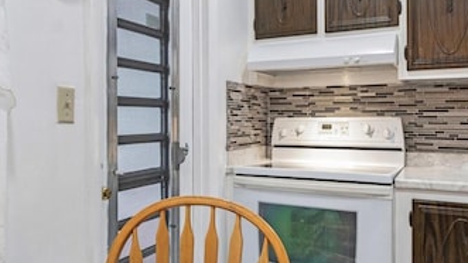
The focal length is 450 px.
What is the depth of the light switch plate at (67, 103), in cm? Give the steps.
Edge pixels: (65, 86), (65, 124)
True size ≈ 12.1 cm
Size in the image = 124 − 86 = 38 px
Distance from the camera = focal length × true size / size in the image = 450 × 12.1 / 38 = 143.3 cm
